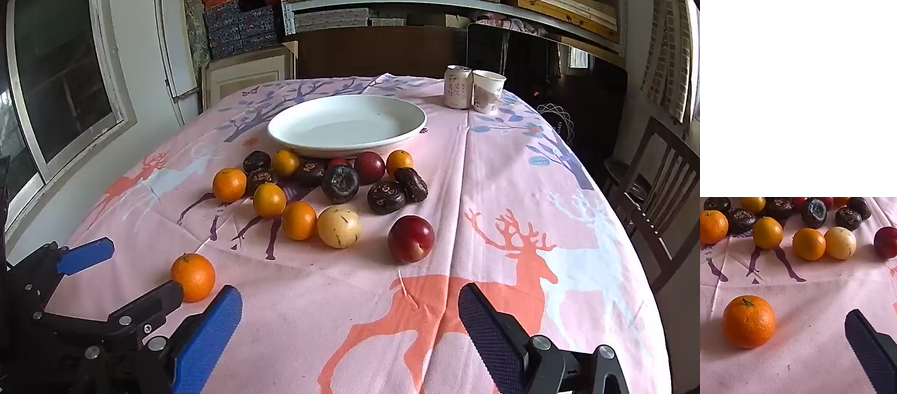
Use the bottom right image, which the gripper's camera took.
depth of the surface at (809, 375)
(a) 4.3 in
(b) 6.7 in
(b)
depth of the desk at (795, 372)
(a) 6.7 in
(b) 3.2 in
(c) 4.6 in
(a)
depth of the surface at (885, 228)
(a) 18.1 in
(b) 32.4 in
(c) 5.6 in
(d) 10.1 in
(d)
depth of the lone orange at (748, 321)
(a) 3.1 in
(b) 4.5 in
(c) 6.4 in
(c)
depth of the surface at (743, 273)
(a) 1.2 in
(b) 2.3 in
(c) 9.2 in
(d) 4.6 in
(c)
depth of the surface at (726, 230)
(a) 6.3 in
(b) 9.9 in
(b)
